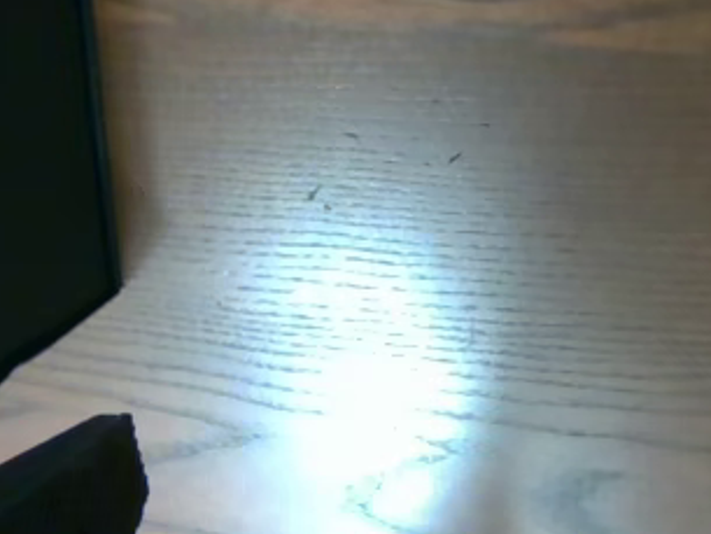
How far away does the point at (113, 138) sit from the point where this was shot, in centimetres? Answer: 32.8 centimetres
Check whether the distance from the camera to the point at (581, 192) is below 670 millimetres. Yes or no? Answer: yes
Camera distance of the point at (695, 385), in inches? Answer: 11.7 inches
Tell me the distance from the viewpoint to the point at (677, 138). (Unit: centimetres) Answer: 26.3 centimetres
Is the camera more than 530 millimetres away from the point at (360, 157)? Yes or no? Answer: no
